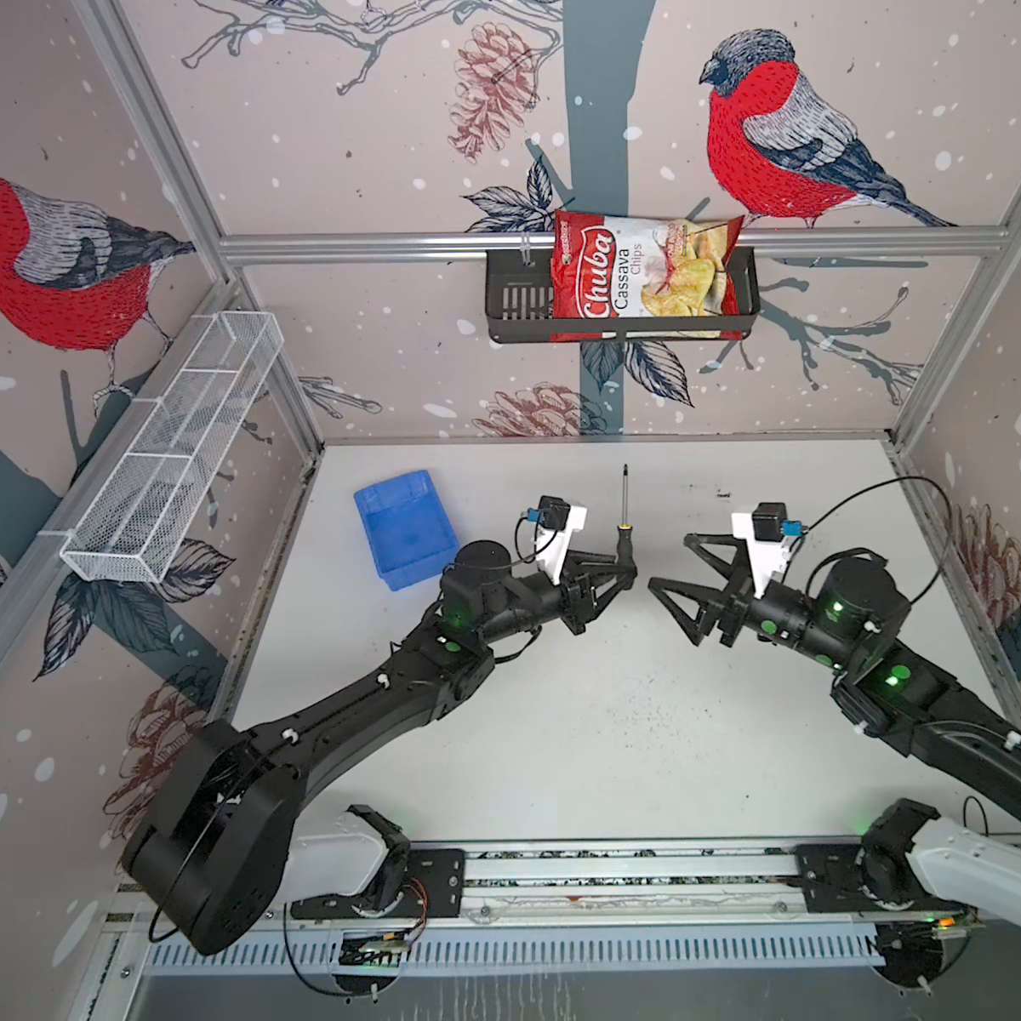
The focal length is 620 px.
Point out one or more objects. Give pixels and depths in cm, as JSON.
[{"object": "red cassava chips bag", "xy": [602, 265], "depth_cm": 88.8}]
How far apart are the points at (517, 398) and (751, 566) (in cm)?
71.7
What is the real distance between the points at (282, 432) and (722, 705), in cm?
92.9
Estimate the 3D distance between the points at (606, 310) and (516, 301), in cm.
15.1
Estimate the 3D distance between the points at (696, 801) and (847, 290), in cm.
83.6
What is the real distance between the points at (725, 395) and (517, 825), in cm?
83.2
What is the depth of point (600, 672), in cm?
92.4
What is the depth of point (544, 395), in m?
1.207
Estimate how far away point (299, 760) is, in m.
0.454
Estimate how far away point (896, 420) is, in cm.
124.4
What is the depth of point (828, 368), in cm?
116.5
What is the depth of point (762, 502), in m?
0.610
